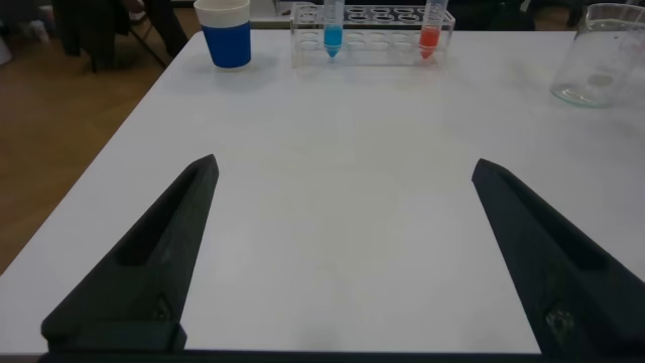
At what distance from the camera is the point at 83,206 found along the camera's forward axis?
0.972ft

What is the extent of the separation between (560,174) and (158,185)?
405mm

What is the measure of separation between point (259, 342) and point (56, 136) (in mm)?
1887

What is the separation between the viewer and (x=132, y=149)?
1.167 ft

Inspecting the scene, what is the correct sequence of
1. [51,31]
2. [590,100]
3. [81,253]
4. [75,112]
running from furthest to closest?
[51,31]
[75,112]
[590,100]
[81,253]

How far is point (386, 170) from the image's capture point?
33.2 centimetres

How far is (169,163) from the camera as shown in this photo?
339 mm

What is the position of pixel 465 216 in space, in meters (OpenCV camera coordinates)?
(0.133, 0.032, 0.290)

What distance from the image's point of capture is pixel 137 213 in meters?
0.29

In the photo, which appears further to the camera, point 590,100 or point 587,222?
point 590,100

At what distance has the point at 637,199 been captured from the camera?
0.30m

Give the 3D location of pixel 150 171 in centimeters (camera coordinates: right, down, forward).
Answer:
(-16.9, -0.8, 33.0)

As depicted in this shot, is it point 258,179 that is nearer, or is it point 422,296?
point 422,296

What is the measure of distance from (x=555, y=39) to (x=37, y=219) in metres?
1.67

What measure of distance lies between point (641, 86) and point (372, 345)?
561mm

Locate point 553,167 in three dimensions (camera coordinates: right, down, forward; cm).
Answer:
(24.9, -1.3, 33.7)

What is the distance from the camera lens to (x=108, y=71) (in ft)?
6.92

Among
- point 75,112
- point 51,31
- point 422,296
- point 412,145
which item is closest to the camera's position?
point 422,296

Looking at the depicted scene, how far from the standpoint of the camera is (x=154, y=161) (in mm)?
342

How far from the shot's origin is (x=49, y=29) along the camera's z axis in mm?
2517

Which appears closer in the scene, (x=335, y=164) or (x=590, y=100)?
(x=335, y=164)

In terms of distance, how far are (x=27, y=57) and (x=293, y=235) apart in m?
2.95

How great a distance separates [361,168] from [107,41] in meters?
2.23
